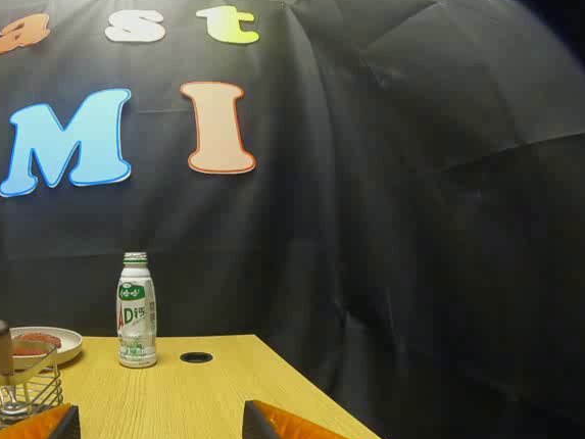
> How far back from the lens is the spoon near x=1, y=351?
Around 14.7cm.
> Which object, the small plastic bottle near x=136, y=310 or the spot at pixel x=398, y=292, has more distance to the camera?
It's the spot at pixel x=398, y=292.
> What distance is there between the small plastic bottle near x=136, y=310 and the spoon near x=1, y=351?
27.4cm
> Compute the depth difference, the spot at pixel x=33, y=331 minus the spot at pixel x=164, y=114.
My estimate is -27.1cm.
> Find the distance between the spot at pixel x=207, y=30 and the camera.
Estimated at 85.3cm.
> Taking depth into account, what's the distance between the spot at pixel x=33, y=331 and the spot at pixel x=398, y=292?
The distance is about 74.4cm.
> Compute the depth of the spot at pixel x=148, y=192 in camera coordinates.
It's roughly 67.3cm from the lens.
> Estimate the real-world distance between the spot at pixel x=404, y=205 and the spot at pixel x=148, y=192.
approx 54.4cm
